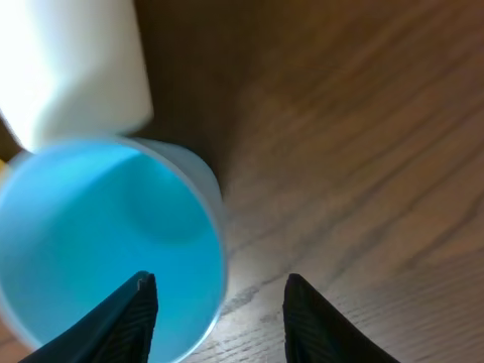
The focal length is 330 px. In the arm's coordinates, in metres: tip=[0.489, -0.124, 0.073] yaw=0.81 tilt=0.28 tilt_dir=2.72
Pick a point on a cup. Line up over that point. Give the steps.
Cup: pixel (103, 211)
Spot straight below the gripper: (231, 221)
Offset right in the picture ≈ -0.059 m
Offset up in the picture ≈ 0.010 m
Picture right, in the arm's axes = (cos(yaw), sin(yaw)) = (cos(0.81), sin(0.81)) = (0.689, 0.724)
Picture up, in the arm's axes = (-sin(yaw), cos(yaw)) = (-0.724, 0.689)
Move = offset right × picture right + offset up × picture up = -0.059 × (0.689, 0.724) + 0.010 × (-0.724, 0.689) = (-0.048, -0.036) m
Goal = tip + move = (0.489, -0.124) + (-0.048, -0.036) = (0.441, -0.160) m
Distance to move = √((-0.048)² + (-0.036)²) = 0.060 m
Lined up already (within 0.02 m)? 0.060 ≥ 0.02, so no
